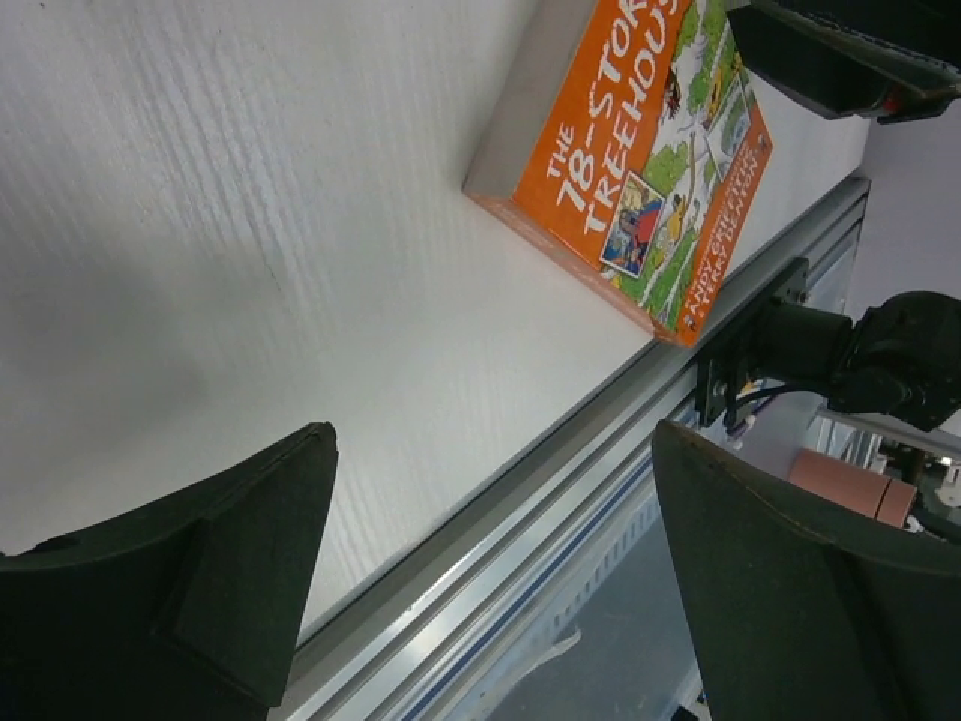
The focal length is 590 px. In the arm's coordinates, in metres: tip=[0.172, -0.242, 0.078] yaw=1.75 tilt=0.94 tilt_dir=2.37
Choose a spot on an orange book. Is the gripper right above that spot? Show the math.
Orange book: at (625, 150)
Spot straight below the gripper: (340, 370)
Gap right in the image ≈ 0.121 m
Gap up in the image ≈ 0.064 m
Image right, in the arm's axes = (cos(yaw), sin(yaw)) = (cos(1.75), sin(1.75)) = (-0.178, 0.984)
Image up, in the arm's axes = (-sin(yaw), cos(yaw)) = (-0.984, -0.178)
Move = gap right × image right + gap up × image up = 0.121 × (-0.178, 0.984) + 0.064 × (-0.984, -0.178) = (-0.085, 0.108) m
New position = tip + move = (0.172, -0.242) + (-0.085, 0.108) = (0.087, -0.134) m
Length of the move = √((-0.085)² + 0.108²) = 0.137 m
Lined up (within 0.02 m)? 0.137 ≥ 0.02, so no
